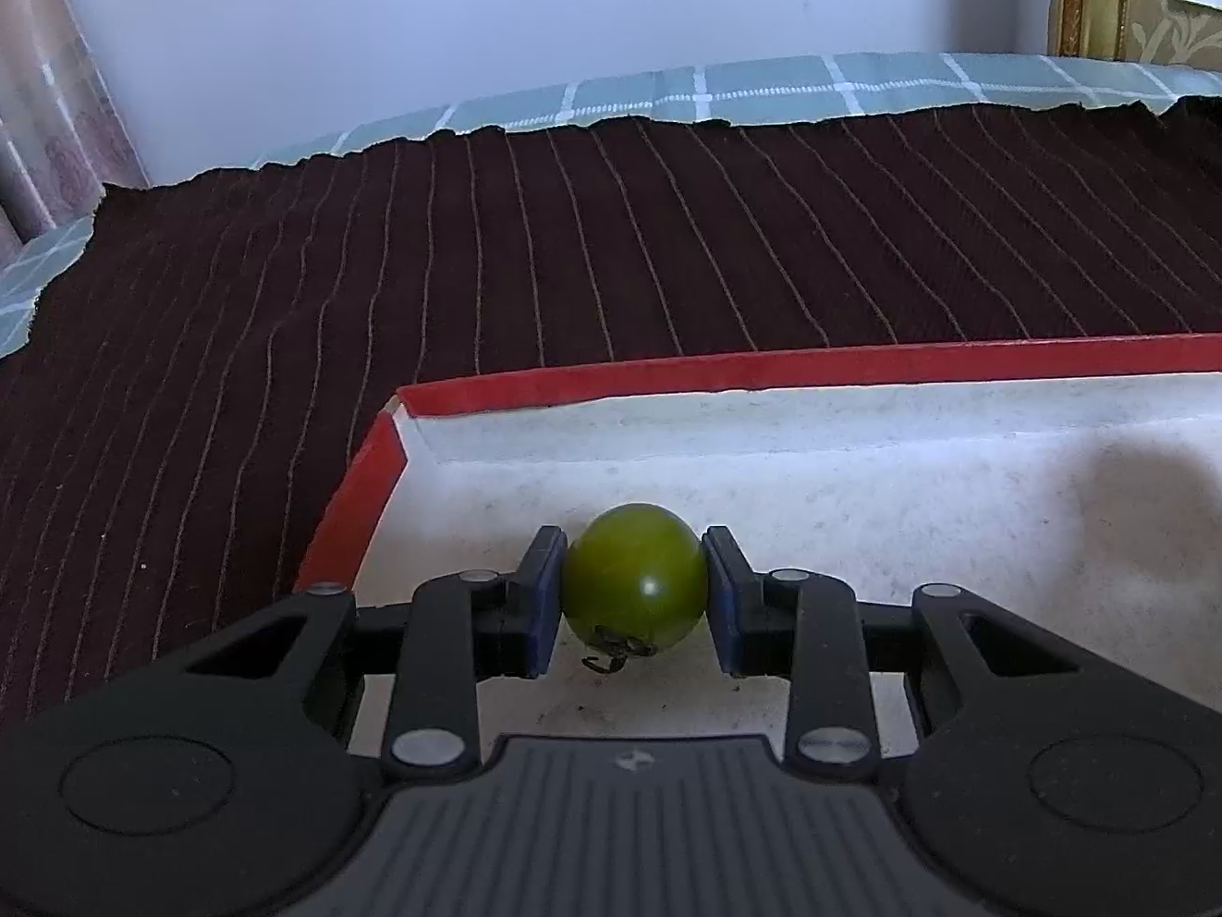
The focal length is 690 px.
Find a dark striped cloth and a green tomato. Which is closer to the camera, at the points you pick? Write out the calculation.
Dark striped cloth: pixel (548, 244), depth ≈ 30.4 cm
Green tomato: pixel (636, 577), depth ≈ 12.5 cm
Comparison: 12.5 < 30.4
Closer to the camera: green tomato
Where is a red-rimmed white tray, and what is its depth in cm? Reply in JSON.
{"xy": [825, 364], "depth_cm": 18.2}
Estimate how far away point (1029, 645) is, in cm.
7.6
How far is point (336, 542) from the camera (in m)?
0.167
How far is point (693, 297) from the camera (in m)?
0.263
